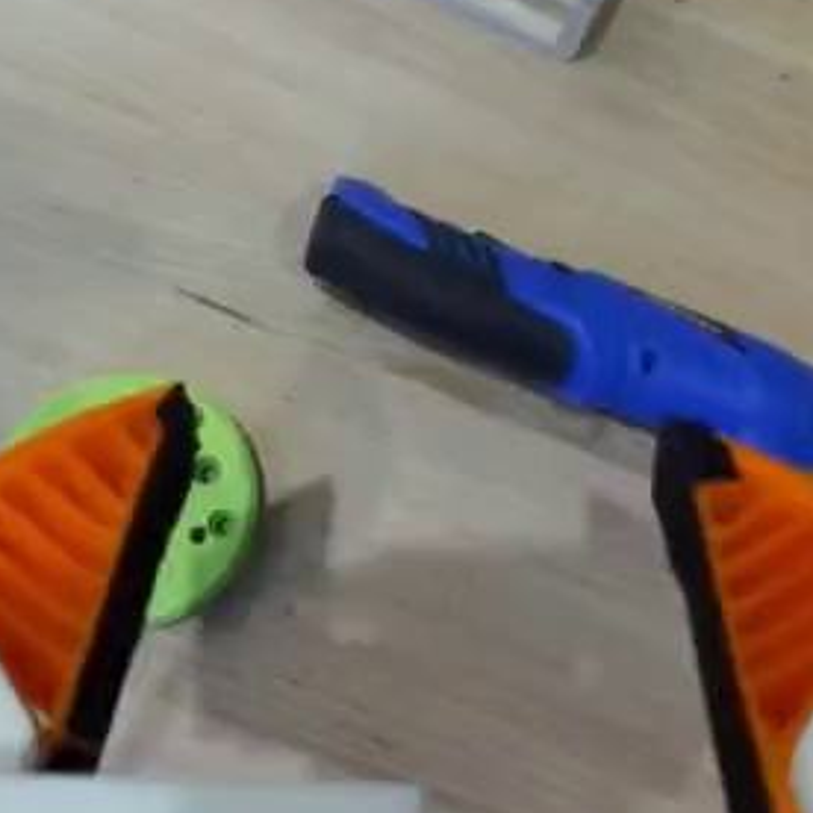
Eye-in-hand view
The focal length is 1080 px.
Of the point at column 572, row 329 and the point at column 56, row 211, the point at column 56, row 211 is lower.
